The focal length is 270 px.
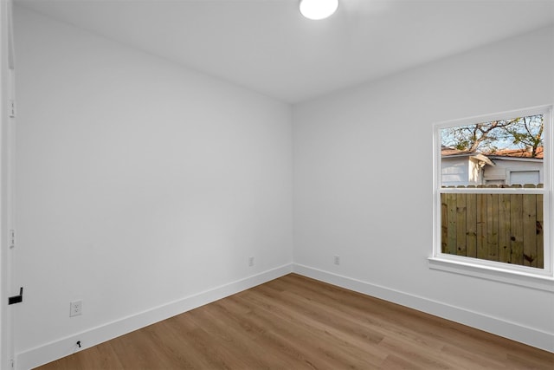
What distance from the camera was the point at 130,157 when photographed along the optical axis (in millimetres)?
2461

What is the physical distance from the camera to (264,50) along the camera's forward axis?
2.58 meters

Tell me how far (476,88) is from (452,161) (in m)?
0.72

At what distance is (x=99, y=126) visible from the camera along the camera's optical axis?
2.28 meters

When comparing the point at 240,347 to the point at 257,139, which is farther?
the point at 257,139

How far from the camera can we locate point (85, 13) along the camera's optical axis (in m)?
2.03

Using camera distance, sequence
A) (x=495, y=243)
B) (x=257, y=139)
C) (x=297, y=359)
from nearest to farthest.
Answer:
(x=297, y=359), (x=495, y=243), (x=257, y=139)

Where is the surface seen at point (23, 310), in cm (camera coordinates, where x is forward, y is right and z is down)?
(193, -183, 91)

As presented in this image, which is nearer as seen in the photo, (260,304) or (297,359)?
(297,359)

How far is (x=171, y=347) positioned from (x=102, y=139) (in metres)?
1.85

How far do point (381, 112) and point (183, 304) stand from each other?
3.09m

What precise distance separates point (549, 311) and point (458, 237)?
2.75ft

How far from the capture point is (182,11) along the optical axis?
202cm

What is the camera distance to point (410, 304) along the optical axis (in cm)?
289

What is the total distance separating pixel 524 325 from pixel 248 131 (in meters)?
3.38

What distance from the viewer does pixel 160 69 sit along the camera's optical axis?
268 cm

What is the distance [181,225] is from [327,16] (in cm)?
235

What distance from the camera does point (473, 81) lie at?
2529mm

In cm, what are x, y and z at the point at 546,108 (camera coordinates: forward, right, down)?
(226, 229, -65)

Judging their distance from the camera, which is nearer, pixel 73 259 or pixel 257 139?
pixel 73 259

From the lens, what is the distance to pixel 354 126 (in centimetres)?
341

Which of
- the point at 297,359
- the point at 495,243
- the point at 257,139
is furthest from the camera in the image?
the point at 257,139

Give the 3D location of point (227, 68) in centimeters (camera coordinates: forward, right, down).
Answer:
(295, -55, -129)
